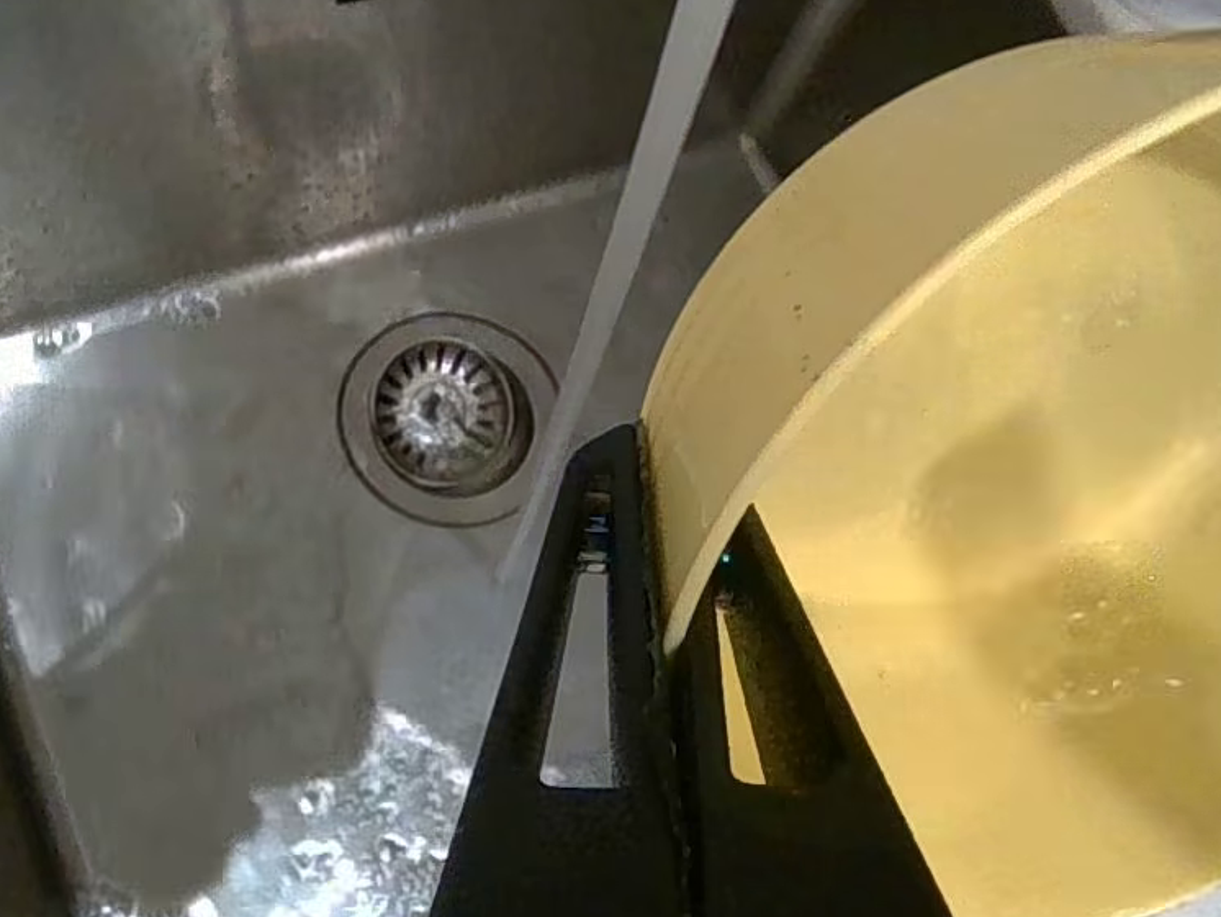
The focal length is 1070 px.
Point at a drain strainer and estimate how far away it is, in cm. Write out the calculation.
Location: (446, 388)
Edge pixels: (412, 516), (469, 316)
Size in pixels = √((469 - 412)² + (516 - 316)²) = 208 px
True size ≈ 11.3 cm
Distance = focal length × true size / size in pixels = 1070 × 11.3 / 208 = 58.1 cm
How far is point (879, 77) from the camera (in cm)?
52.5
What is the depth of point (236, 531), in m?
0.517
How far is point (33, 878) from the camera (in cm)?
43.2
